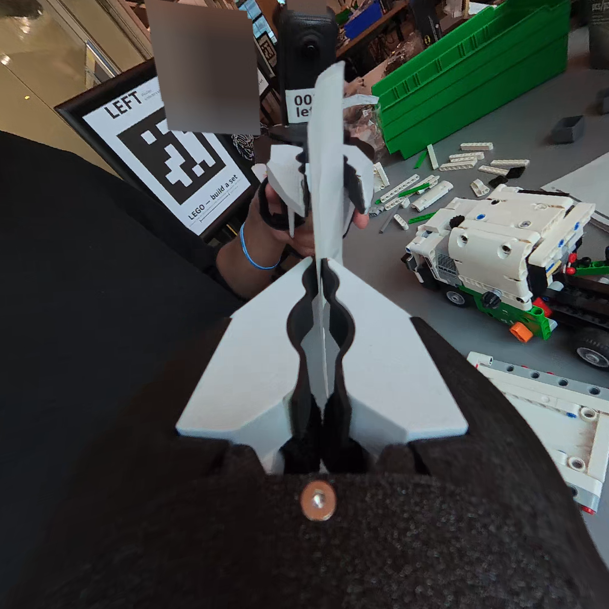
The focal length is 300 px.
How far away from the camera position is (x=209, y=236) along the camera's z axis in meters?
0.675

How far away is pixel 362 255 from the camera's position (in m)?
0.436

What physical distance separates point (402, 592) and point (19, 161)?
0.395 metres

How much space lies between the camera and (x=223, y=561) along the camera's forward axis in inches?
1.80

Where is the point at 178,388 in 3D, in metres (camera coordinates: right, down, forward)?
(-0.030, 0.020, 0.077)

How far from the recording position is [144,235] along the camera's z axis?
331 mm

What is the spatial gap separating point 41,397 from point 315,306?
0.758 ft

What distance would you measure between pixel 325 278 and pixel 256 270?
324 millimetres

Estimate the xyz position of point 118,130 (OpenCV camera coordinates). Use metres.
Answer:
(-0.330, -0.313, 0.549)

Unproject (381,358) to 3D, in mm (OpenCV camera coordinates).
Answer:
(21, 14, 81)

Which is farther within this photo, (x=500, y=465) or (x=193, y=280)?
(x=193, y=280)

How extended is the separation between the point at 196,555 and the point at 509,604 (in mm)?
43

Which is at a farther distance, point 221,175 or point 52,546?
point 221,175

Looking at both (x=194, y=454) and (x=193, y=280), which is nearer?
(x=194, y=454)

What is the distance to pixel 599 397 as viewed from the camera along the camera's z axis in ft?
0.596

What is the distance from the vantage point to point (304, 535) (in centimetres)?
4.8

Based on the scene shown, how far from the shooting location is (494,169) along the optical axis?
1.235 feet

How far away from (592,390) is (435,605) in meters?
0.226

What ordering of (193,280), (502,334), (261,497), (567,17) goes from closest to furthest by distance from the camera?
(261,497), (502,334), (193,280), (567,17)

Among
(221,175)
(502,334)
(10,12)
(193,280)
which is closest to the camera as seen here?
(502,334)

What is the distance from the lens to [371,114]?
552 millimetres

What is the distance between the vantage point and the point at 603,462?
0.165 metres

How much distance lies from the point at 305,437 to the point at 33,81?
9.766ft
